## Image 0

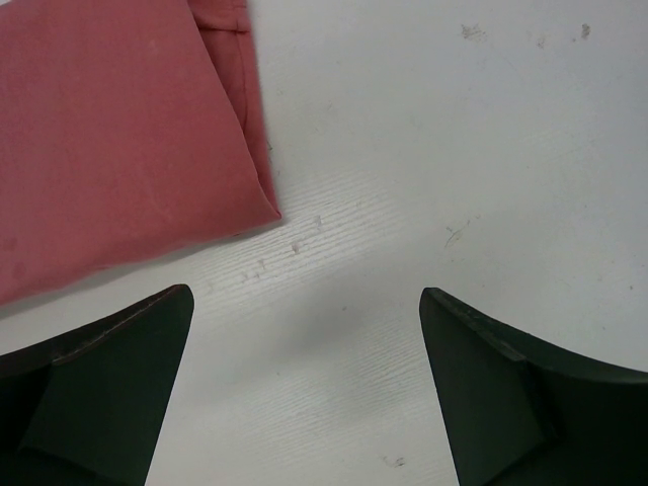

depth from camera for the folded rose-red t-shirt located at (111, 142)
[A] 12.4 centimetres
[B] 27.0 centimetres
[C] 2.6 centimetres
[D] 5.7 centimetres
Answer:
B
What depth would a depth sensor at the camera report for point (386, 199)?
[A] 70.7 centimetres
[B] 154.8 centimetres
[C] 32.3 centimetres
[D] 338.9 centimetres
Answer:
C
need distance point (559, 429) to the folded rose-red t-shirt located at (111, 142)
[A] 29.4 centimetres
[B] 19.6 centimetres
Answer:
A
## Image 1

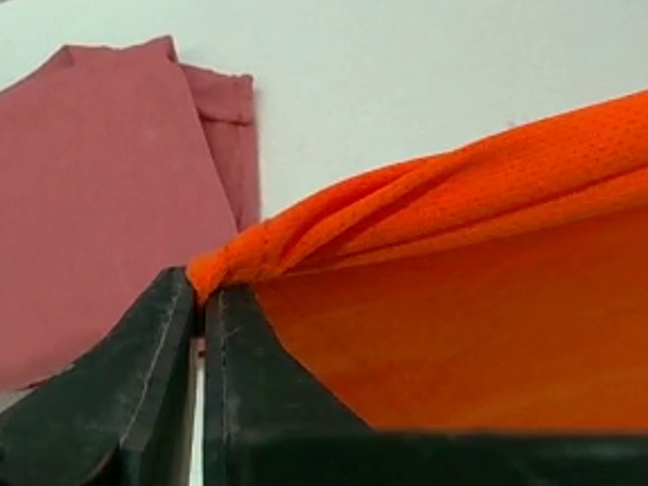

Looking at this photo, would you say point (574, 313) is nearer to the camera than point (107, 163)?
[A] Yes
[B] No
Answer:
A
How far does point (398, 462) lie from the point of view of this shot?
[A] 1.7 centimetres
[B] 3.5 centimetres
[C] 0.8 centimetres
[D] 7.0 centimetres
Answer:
B
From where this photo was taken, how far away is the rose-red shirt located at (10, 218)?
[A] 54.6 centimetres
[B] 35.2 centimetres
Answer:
A
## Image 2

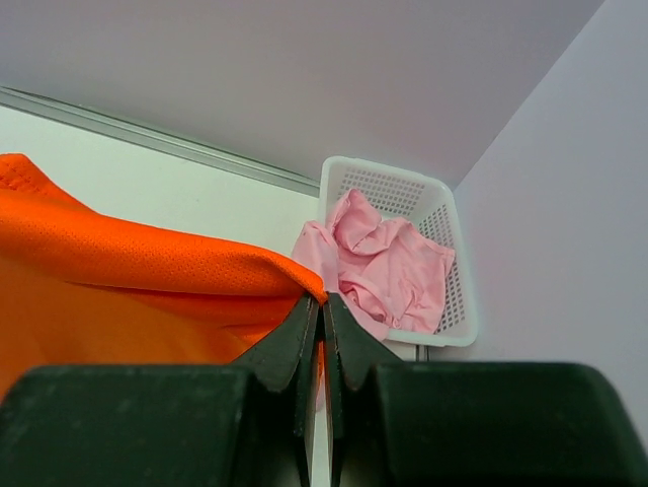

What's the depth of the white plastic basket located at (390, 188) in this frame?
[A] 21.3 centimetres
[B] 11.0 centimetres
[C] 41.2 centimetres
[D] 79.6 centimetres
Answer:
D
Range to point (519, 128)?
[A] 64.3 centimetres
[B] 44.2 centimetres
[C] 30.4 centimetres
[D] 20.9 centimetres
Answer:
A
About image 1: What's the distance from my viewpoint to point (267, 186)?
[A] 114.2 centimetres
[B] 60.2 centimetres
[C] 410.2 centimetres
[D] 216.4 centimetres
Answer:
B
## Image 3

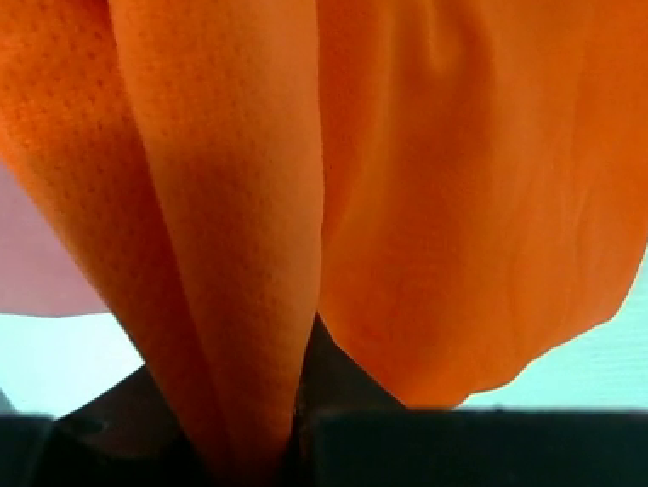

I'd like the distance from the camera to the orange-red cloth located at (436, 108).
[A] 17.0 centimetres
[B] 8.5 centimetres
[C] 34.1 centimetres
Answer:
A
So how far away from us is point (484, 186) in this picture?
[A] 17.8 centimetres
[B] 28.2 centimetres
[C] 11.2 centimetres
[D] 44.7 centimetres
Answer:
A
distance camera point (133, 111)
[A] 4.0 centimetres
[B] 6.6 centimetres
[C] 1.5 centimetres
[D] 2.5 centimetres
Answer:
B
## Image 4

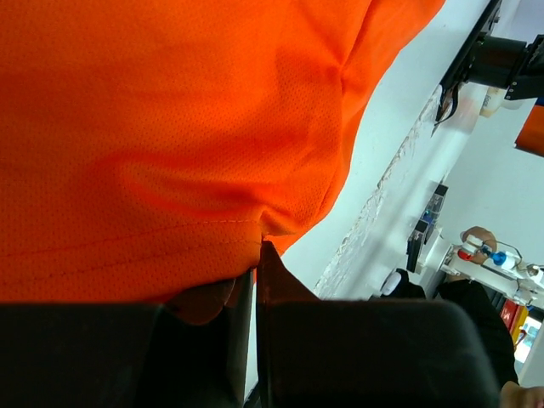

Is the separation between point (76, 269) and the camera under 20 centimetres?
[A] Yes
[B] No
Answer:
A
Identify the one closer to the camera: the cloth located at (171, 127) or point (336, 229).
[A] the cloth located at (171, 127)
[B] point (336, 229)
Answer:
A
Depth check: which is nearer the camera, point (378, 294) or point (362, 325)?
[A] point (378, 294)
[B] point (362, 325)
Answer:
B
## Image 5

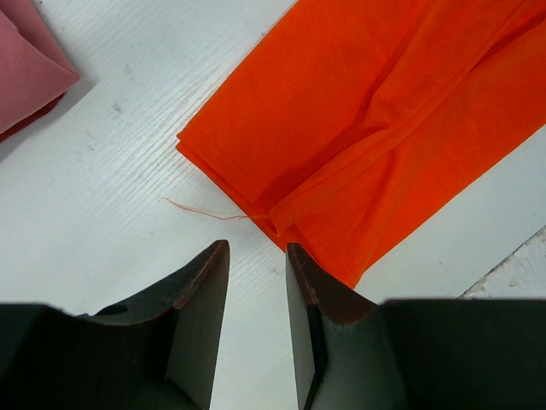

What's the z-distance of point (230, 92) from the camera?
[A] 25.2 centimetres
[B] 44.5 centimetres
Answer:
A
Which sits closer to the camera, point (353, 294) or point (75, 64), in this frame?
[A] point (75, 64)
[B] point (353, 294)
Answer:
B
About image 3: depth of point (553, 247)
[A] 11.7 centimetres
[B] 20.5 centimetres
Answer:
B
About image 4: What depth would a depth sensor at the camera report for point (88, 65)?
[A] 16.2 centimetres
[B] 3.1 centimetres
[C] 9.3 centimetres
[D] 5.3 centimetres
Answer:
C
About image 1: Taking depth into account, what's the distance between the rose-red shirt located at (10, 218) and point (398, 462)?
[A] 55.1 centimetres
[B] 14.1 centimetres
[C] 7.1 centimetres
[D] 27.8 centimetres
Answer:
A
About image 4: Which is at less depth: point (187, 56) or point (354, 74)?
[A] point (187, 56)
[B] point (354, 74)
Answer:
A
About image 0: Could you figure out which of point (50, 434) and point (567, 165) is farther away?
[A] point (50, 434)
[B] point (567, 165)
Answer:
B
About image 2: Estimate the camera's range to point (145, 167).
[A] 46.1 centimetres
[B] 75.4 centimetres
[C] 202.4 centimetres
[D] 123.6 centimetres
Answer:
B
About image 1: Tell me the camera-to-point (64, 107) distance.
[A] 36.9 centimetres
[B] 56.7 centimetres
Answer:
B
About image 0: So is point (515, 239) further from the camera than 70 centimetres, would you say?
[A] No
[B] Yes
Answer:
A
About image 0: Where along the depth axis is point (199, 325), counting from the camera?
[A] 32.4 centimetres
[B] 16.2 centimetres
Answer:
A
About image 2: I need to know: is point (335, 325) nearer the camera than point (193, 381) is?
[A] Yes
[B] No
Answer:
B
